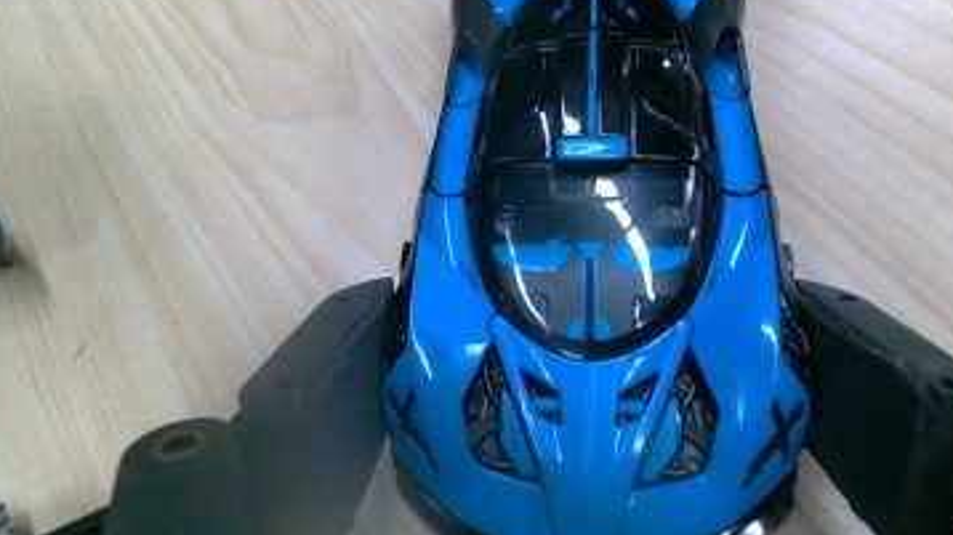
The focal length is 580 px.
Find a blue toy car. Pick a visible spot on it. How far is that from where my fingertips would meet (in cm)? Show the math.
Where the fingertips would meet: pixel (579, 315), depth: about 11.2 cm
Blue toy car: pixel (594, 397), depth: about 7.4 cm
Ahead = object depth - fingertip depth = 7.4 - 11.2 = -3.8 cm
Right of the fingertips: about -0.1 cm
Down from the fingertips: about 0.8 cm
Straight-line distance = sqrt(ahead^2 + right^2 + down^2) = sqrt((-3.8)^2 + (-0.1)^2 + 0.8^2) = 3.9 cm
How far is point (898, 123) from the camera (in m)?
0.136
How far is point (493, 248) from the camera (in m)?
0.082
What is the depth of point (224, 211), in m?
0.140
